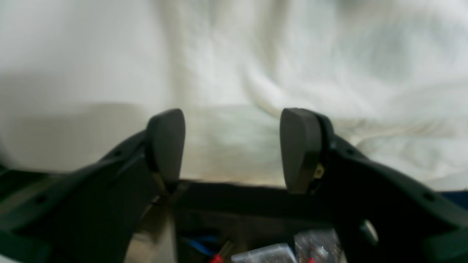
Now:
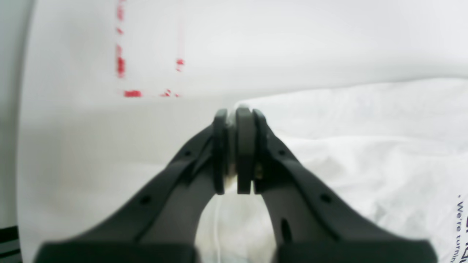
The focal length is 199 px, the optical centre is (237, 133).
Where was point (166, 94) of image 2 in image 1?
out of view
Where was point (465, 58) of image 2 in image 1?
out of view
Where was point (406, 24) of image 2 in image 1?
out of view
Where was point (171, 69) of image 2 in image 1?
out of view
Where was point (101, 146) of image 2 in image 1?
out of view
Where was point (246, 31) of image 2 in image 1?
out of view
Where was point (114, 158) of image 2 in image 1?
out of view
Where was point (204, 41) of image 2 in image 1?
out of view
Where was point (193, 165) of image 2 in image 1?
on the gripper
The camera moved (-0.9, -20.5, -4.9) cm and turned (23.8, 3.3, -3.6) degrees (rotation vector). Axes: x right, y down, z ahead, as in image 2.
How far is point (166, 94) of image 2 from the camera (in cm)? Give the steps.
Same point in image 1: out of view, so can't triangulate
Estimated depth ≈ 23.8 cm
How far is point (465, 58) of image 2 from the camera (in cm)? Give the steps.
Same point in image 1: out of view, so can't triangulate
Estimated depth ≈ 19.1 cm
